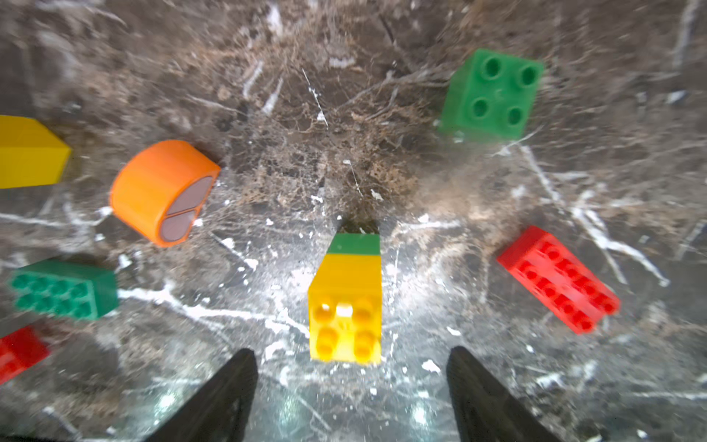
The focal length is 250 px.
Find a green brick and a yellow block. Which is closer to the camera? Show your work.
Green brick: pixel (350, 243), depth ≈ 15.8 cm
Yellow block: pixel (344, 292), depth ≈ 10.4 cm
Depths: 10.4 < 15.8
Closer to the camera: yellow block
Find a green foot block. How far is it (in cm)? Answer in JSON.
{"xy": [64, 281], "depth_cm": 18.6}
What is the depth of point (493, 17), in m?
0.14
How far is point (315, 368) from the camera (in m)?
0.21
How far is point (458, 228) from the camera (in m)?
0.17
